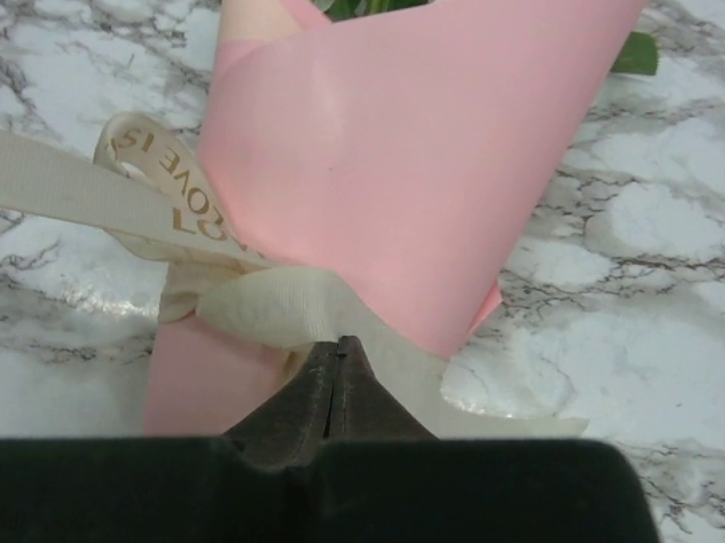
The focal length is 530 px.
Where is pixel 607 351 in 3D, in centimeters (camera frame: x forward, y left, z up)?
(26.4, -12.4, -4.0)

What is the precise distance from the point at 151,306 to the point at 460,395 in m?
0.15

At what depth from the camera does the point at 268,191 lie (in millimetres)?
179

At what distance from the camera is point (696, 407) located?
25.8 cm

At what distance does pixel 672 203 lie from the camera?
29.2 centimetres

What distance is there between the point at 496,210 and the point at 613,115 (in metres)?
0.15

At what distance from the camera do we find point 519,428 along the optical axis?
24.8 cm

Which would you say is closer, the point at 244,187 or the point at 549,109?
the point at 244,187

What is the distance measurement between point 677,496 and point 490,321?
0.12 meters

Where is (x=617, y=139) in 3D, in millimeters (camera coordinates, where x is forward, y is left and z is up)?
(302, -147, 76)

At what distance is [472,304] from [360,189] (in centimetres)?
6.8

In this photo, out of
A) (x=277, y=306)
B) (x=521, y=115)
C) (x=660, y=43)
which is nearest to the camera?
(x=277, y=306)

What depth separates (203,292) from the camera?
0.17 metres

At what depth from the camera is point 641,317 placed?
0.887ft

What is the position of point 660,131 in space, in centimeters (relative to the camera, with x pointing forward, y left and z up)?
(30.6, -17.4, 8.2)

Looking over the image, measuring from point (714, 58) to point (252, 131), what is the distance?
12.11 inches

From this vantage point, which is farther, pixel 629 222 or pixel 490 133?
pixel 629 222

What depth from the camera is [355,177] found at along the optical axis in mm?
181

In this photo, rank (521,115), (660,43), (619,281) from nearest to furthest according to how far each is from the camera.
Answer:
(521,115), (619,281), (660,43)

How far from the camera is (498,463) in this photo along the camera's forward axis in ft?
0.11

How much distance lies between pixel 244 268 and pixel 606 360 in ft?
0.63

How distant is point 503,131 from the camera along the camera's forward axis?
198 mm
